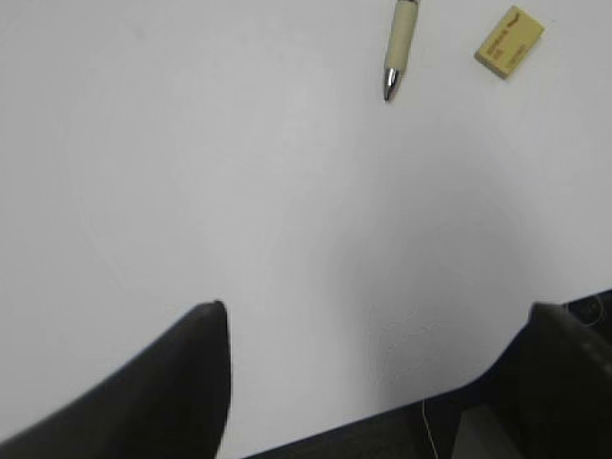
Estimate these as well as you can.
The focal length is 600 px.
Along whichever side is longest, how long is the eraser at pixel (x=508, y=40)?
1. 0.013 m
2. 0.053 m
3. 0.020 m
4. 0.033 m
4. 0.033 m

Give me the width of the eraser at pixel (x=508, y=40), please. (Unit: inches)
0.8 in

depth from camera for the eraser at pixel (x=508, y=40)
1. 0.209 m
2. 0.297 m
2. 0.297 m

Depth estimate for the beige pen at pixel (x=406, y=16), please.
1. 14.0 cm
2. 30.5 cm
2. 30.5 cm

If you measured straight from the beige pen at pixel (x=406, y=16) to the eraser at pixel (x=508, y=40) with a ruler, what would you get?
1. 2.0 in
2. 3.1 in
1. 2.0 in

